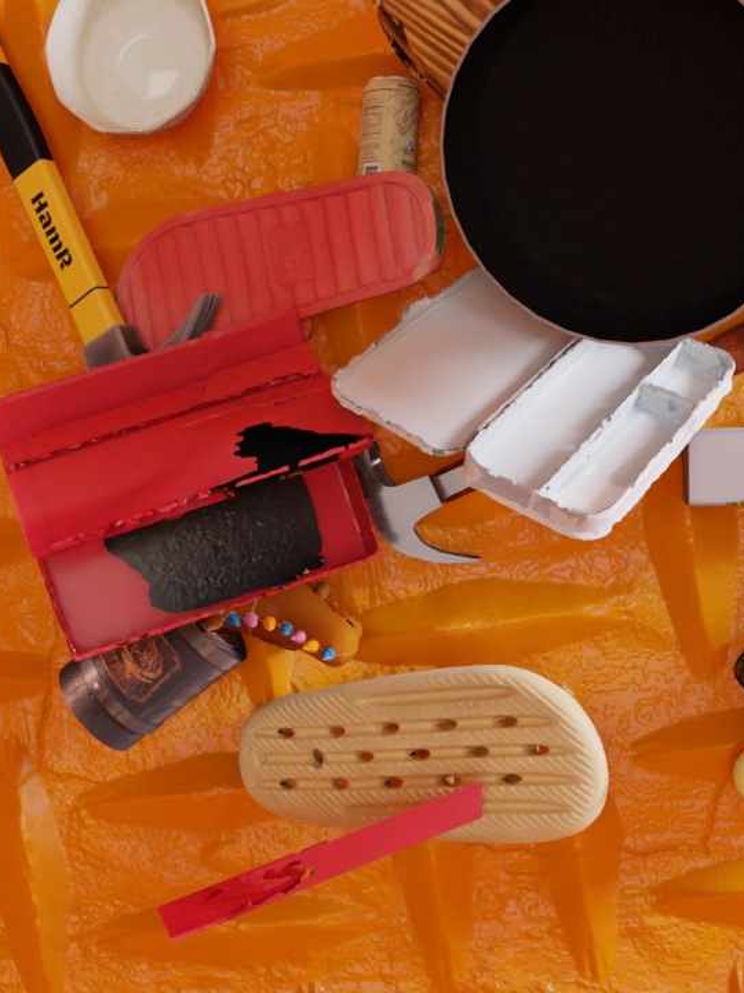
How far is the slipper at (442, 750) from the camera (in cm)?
85.0
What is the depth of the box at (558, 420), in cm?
76.6
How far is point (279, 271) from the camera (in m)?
0.828
